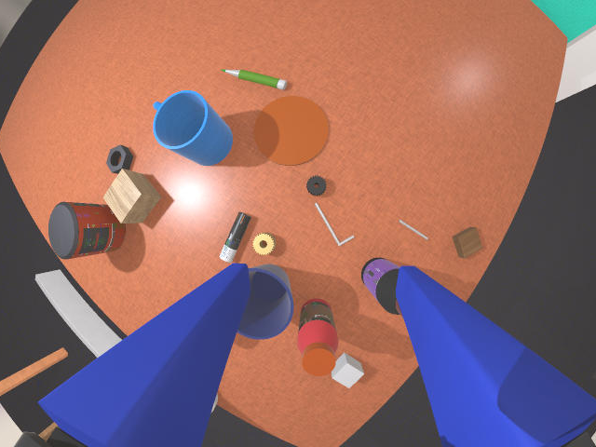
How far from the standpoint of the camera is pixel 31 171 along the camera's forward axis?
374mm

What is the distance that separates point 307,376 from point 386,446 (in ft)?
4.592

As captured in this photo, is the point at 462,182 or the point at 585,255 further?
the point at 585,255

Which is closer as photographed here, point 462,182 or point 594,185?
point 462,182

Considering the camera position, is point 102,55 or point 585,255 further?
point 585,255

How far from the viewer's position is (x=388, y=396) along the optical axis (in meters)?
0.342

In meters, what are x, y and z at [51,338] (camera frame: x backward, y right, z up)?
(-1.218, -1.797, -0.808)

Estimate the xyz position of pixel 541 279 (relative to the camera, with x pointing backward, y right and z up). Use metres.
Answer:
(-1.045, 1.380, -0.329)

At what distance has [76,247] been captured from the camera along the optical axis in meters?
0.255

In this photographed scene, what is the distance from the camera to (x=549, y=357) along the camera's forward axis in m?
1.040

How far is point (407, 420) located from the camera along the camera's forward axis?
1099mm

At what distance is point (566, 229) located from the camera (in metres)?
1.028

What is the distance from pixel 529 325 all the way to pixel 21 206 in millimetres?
3458

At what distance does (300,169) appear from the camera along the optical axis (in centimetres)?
34.4

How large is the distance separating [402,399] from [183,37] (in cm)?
161.6

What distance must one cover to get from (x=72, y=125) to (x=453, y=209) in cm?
68.6

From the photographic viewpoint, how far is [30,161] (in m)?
0.375
